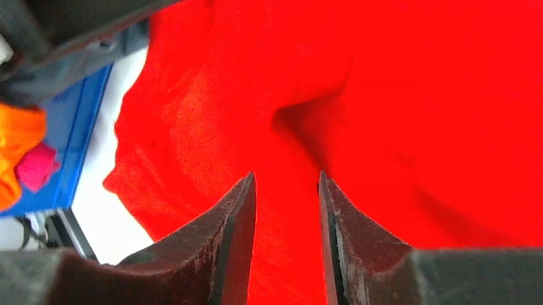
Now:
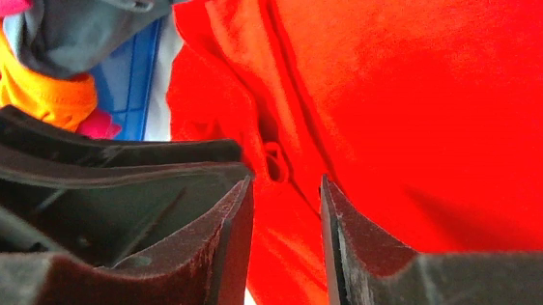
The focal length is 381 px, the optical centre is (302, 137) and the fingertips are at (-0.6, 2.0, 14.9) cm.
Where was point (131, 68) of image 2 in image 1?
[77, 109]
